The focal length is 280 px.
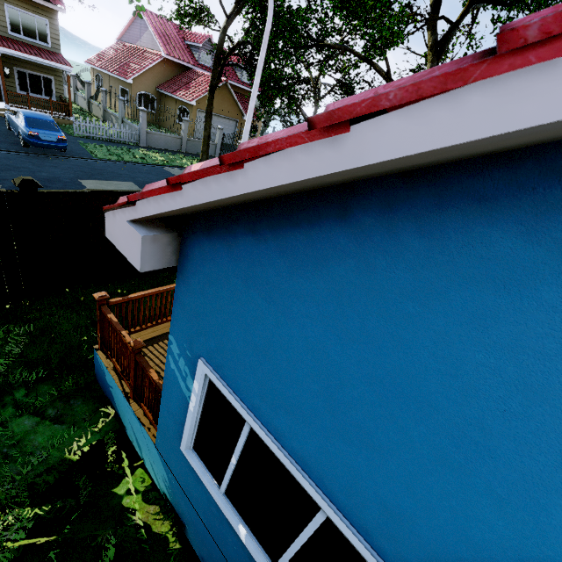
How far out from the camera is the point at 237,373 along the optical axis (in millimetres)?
2068

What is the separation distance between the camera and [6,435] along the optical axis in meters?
3.88

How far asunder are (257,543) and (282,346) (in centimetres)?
204

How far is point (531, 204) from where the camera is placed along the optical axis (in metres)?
0.86

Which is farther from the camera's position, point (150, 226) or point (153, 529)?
point (153, 529)

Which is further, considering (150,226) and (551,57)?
(150,226)

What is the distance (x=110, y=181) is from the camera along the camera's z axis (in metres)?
13.4

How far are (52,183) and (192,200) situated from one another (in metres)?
13.8

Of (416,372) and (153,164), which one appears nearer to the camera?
(416,372)

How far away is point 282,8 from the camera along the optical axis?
12.0m

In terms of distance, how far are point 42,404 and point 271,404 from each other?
172 inches

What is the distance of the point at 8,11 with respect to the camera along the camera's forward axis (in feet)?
53.0

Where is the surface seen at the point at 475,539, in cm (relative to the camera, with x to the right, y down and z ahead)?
(82, 109, 119)

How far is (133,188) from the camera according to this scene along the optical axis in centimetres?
1359

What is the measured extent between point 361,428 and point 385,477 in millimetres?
259

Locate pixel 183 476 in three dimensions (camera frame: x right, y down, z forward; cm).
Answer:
(-112, 223, 321)

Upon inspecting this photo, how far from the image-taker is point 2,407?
13.6 feet

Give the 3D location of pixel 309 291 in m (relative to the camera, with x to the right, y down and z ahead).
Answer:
(0.15, 0.06, 1.48)

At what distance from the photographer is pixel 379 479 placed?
1.44m

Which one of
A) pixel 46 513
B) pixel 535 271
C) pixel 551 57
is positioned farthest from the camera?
pixel 46 513

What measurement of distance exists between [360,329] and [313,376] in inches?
17.5

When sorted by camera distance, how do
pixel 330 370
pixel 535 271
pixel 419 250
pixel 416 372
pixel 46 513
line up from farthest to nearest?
pixel 46 513 > pixel 330 370 > pixel 416 372 > pixel 419 250 > pixel 535 271

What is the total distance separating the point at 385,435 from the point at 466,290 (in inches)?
32.2
